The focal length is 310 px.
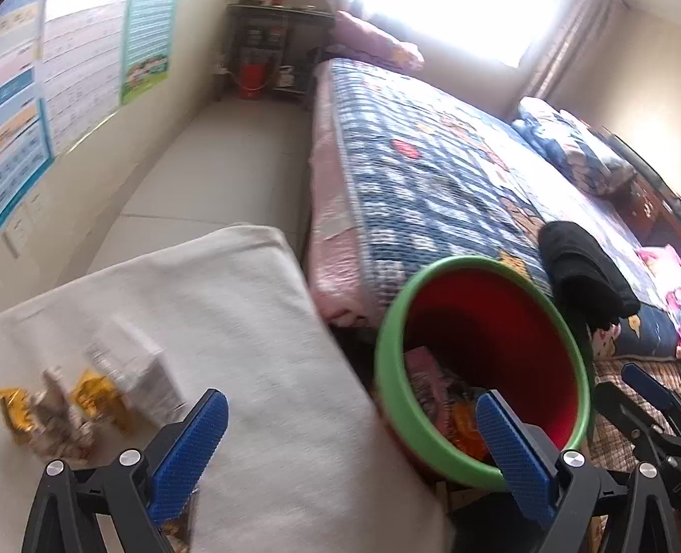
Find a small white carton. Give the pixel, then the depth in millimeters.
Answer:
[146,377], 162 millimeters

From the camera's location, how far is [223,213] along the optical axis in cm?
108.6

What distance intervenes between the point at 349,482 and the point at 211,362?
0.18m

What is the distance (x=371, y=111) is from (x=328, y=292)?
649 millimetres

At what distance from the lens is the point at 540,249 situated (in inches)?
22.49

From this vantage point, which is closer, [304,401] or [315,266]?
[304,401]

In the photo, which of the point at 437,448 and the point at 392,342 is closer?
the point at 437,448

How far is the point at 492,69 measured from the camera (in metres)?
1.92

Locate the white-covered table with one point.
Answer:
[262, 352]

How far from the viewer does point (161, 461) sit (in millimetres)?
62

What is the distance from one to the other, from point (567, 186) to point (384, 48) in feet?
4.29

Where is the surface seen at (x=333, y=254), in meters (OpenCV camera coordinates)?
(-0.009, -0.030, 0.422)

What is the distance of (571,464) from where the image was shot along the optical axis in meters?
0.05

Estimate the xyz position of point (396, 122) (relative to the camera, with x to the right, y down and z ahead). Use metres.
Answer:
(0.154, -0.447, 0.799)

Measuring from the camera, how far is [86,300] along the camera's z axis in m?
0.28

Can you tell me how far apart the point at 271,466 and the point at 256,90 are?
7.297 ft

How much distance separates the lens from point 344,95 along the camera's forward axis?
2.986 feet

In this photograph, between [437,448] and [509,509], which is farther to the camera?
[509,509]

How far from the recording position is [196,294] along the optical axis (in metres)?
0.33
